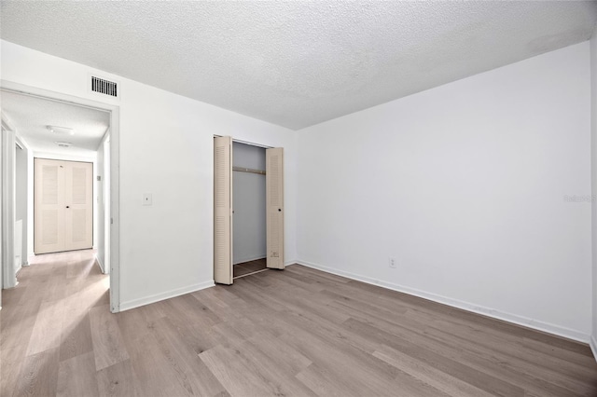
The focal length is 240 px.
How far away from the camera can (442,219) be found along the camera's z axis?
275 centimetres

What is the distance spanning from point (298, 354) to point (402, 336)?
931mm

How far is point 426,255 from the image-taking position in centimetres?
286

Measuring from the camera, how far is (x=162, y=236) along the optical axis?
284 centimetres

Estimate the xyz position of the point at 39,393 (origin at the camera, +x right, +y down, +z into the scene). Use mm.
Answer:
(-1569, 1184, 1433)

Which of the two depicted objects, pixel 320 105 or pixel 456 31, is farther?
pixel 320 105

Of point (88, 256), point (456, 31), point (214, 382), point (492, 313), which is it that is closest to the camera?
point (214, 382)

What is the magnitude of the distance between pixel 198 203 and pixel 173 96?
4.53 ft

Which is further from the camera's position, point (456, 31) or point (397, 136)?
point (397, 136)

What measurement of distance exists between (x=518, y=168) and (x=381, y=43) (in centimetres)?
177

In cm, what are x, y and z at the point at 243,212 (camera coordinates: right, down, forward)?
(-106, 26, 458)

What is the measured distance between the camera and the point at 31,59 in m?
2.08

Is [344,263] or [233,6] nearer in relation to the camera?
[233,6]

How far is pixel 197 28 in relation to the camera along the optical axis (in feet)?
5.99

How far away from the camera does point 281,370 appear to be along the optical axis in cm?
164

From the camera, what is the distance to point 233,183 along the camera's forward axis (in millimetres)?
4426

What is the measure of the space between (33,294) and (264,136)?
3.67 meters

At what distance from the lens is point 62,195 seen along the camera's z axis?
550 cm

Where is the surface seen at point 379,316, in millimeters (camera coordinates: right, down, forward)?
(825, 1207, 2418)

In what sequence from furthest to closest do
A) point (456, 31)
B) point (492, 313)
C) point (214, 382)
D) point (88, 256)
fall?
point (88, 256), point (492, 313), point (456, 31), point (214, 382)

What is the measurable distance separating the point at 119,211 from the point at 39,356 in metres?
1.30

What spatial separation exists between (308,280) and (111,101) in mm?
3236

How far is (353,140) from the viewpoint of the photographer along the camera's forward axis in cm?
364
